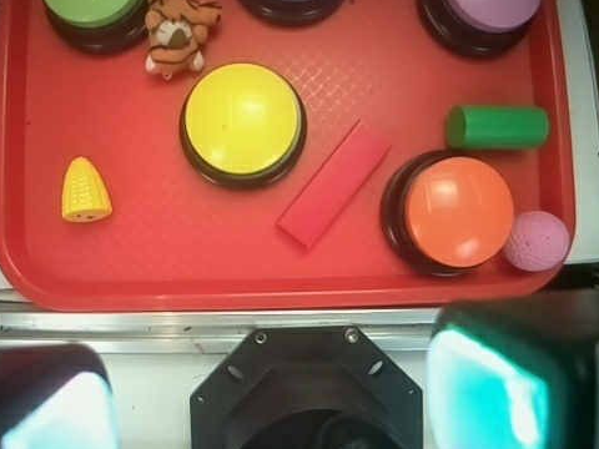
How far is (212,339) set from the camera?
0.924 feet

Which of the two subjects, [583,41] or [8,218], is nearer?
[8,218]

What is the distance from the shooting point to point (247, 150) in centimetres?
25.9

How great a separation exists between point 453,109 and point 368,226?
0.103 m

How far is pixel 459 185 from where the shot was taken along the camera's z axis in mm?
269

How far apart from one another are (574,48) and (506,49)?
66 millimetres

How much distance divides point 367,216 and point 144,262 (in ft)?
0.528

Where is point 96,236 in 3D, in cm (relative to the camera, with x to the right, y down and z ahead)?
(-14.3, 0.8, 28.0)

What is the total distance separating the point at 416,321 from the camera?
0.294 meters

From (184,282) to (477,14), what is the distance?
27.8cm

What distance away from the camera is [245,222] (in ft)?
0.948

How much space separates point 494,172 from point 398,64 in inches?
4.12

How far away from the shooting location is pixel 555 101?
11.90 inches

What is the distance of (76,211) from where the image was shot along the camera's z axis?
250mm

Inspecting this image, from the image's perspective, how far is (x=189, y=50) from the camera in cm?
27.1

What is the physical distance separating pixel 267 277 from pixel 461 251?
12.9 centimetres

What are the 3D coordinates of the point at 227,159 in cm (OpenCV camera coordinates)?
(-4.5, -4.2, 25.9)

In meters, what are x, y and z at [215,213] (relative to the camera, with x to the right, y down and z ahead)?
(-0.059, -0.007, 0.287)

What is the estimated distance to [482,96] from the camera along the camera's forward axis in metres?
0.308
